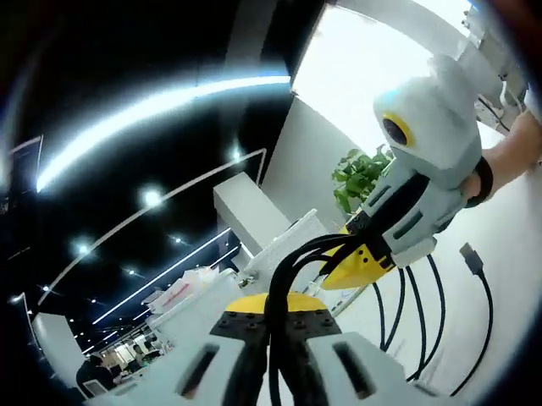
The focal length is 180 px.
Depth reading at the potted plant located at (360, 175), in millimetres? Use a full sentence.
From the viewpoint of this photo, the potted plant located at (360, 175) is 787 mm away.
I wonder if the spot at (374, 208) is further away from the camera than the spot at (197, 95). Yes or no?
No.
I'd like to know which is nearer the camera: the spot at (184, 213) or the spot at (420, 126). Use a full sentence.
Out of the spot at (184, 213) and the spot at (420, 126), closest to the camera is the spot at (420, 126).
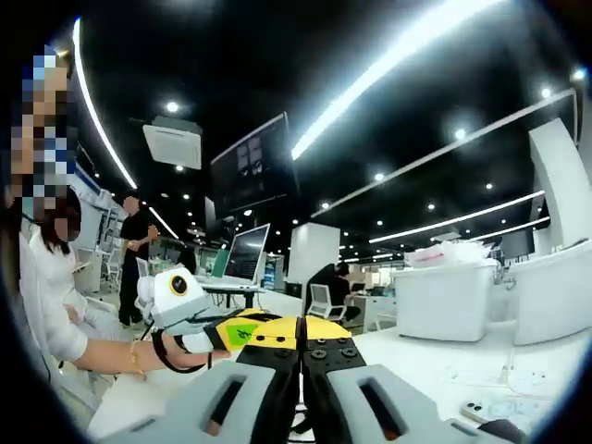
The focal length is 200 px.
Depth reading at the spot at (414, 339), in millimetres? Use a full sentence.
From the viewpoint of this photo, the spot at (414, 339) is 572 mm away.
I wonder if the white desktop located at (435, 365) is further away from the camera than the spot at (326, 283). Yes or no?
No.
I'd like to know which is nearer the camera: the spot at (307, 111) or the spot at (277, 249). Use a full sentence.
Out of the spot at (307, 111) and the spot at (277, 249), closest to the camera is the spot at (307, 111).
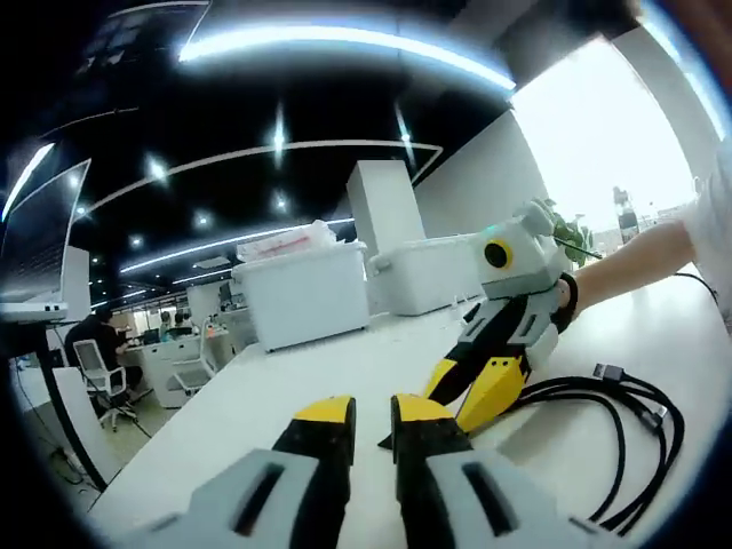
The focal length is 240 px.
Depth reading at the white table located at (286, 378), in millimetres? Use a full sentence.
From the viewpoint of this photo, the white table located at (286, 378) is 405 mm away.
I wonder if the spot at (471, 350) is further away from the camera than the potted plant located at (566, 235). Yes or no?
No.
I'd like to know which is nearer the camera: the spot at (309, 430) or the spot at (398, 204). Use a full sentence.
Out of the spot at (309, 430) and the spot at (398, 204), closest to the camera is the spot at (309, 430).
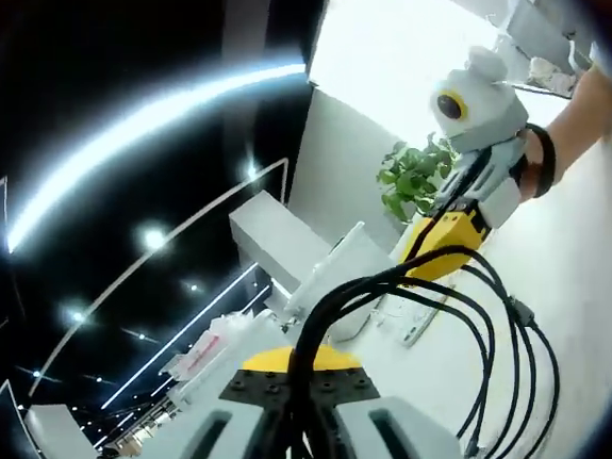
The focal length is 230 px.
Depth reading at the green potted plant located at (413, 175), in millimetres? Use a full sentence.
From the viewpoint of this photo, the green potted plant located at (413, 175) is 772 mm away.
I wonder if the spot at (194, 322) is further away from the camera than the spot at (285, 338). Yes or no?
Yes.
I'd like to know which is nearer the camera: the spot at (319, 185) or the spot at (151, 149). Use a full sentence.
Out of the spot at (319, 185) and the spot at (151, 149), closest to the camera is the spot at (151, 149).
